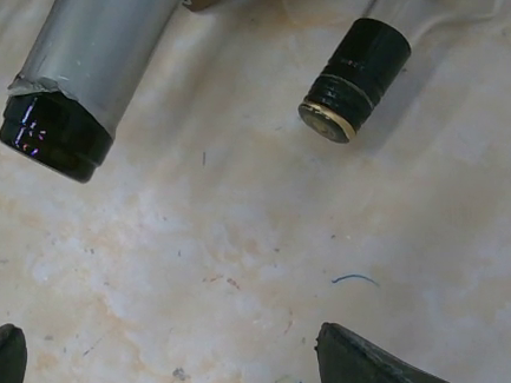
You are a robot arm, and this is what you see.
the bottle located at (72, 90) L-R distance from jaws: Left by 0.024m.
forward reach from fingertips to the bottle located at (72, 90): 0.034m.
TCP to the black cap located at (51, 131) along tool axis: 0.028m.
left or right from the gripper to the black cap located at (51, 131): Left.
